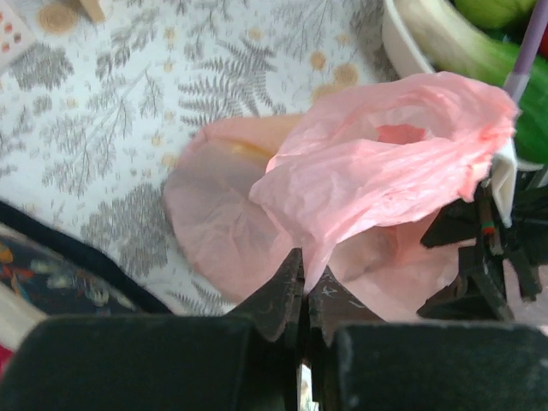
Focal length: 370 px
Of the two, the spot at pixel (506,194) and the spot at pixel (13,86), the one nearest the camera is the spot at pixel (506,194).
Along the camera's viewing axis, the spot at pixel (393,290) is 14.2 in out.
The spot at pixel (106,101) has a depth from the camera of 16.3 in.
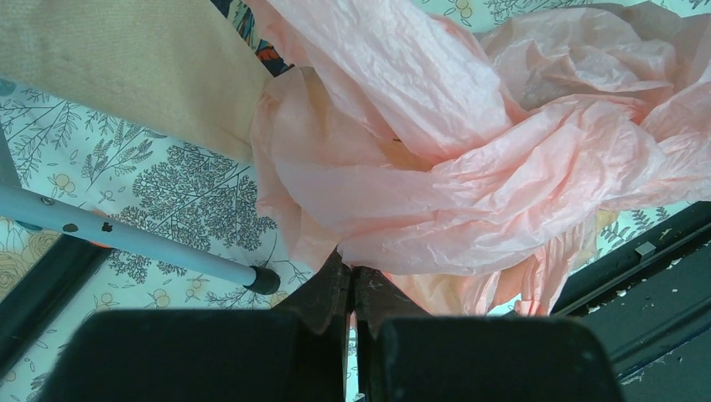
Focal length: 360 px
Of the two, the spot at pixel (123,64) and the spot at pixel (604,133), the one nearest the camera is the spot at pixel (123,64).
Along the camera's viewing axis, the spot at pixel (470,57) is 5.5 in out.
The spot at pixel (417,177) has a depth from the camera of 5.1 in.
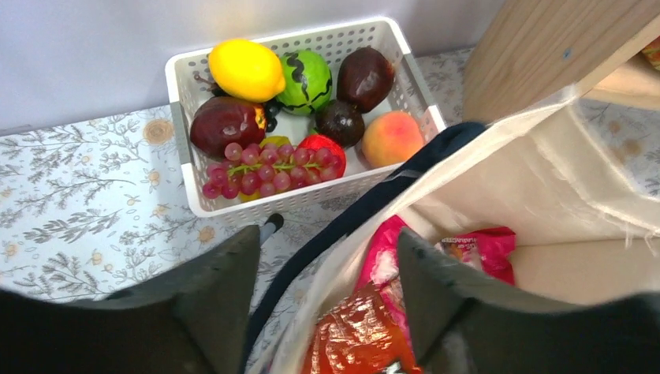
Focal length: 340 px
Of the two, the spot at pixel (50,100) and the spot at pixel (375,325), the one nearest the camera is the spot at pixel (375,325).
Along the camera's viewing axis, the spot at pixel (13,126) is 17.4 in out.
The spot at pixel (277,18) has a depth from the camera of 15.9 in.
